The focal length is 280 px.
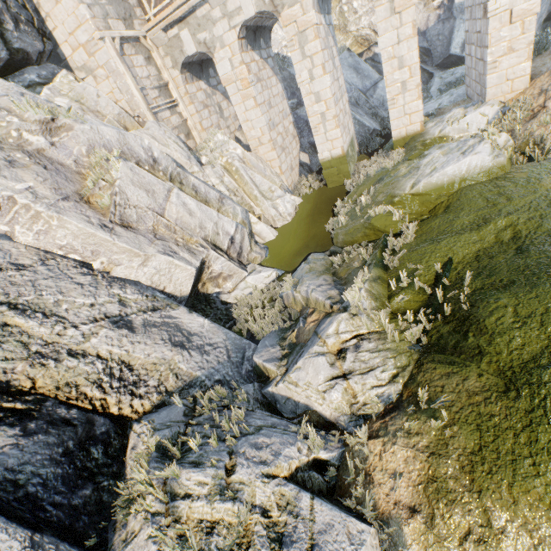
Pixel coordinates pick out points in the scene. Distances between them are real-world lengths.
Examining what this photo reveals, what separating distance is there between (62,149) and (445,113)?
14430mm

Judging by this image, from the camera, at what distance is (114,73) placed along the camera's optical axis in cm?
1015

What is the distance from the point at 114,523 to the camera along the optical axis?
142 inches

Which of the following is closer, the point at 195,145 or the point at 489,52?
the point at 489,52

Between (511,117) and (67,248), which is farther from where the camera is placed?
(511,117)

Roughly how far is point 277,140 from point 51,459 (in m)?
13.3

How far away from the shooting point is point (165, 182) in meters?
8.12

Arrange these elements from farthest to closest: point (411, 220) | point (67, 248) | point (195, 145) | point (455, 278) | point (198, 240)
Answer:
point (195, 145) > point (198, 240) > point (411, 220) > point (67, 248) > point (455, 278)

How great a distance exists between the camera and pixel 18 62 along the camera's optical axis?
8.69 meters

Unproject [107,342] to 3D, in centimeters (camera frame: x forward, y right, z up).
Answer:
(545, -333, -132)

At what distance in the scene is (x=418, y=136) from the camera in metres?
10.5

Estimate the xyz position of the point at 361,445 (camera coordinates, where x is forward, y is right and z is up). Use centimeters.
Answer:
(414, 129, -255)

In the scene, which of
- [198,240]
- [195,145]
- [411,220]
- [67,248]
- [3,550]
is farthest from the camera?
[195,145]

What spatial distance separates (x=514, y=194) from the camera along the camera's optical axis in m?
5.88

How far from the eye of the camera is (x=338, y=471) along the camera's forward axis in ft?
13.8

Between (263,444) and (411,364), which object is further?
(411,364)

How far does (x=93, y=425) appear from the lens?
4348 millimetres

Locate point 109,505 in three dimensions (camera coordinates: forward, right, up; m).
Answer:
(3.77, -2.27, -3.15)

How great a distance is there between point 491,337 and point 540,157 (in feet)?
17.4

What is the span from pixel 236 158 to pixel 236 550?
12.2 metres

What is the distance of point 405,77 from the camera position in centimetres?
965

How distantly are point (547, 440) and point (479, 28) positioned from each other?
41.0 ft

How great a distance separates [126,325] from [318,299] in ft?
13.9
